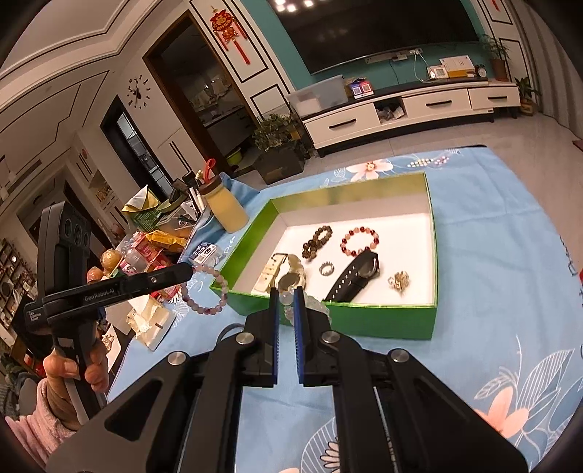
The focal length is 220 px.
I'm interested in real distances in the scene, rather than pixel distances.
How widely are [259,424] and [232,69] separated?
7.992ft

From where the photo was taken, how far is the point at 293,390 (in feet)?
0.666

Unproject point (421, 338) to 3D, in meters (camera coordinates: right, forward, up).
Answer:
(0.133, 0.177, -0.102)

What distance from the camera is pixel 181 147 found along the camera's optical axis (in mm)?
2521

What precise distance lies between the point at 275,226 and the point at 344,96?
61.69 inches

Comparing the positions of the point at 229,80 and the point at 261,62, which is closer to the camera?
the point at 261,62

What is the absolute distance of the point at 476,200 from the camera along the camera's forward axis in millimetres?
260

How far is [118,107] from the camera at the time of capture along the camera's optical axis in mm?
2372

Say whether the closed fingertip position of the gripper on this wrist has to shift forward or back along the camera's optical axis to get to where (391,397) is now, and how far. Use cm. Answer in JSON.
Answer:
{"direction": "back", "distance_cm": 7.8}

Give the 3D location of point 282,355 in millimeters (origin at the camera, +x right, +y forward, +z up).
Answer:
(-7, 245, -143)

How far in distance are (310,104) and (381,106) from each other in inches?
22.92

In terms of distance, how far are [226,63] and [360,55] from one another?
1266 millimetres

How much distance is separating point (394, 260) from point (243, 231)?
1.154 ft

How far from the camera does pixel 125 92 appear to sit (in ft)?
6.665

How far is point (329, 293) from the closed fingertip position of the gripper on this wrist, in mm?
136

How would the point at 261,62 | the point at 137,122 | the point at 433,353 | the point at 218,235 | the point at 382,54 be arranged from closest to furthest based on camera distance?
the point at 433,353
the point at 218,235
the point at 382,54
the point at 261,62
the point at 137,122

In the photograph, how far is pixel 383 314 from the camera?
0.551 ft

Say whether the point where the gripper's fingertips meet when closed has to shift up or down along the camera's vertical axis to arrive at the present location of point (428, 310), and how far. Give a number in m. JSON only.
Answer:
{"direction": "down", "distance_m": 0.020}

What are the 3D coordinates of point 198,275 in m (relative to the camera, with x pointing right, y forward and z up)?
(-0.199, 0.470, -0.087)

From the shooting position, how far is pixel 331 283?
295 millimetres

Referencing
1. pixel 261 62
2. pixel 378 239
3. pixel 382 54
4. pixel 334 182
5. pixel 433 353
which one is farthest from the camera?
pixel 261 62

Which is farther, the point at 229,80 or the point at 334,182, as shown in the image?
the point at 229,80

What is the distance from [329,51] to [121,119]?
3.570 metres

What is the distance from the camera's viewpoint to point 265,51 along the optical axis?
1506mm

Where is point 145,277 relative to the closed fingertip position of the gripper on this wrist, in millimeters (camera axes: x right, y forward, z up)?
(-122, 32, 2)

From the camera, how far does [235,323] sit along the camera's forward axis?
0.311 meters

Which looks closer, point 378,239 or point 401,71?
point 378,239
